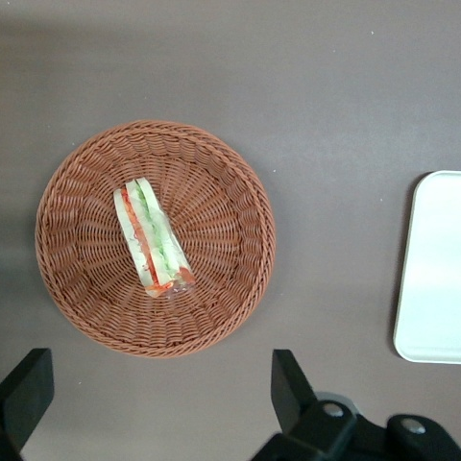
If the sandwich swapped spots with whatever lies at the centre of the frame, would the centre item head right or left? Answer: left
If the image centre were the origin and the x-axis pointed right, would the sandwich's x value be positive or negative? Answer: negative
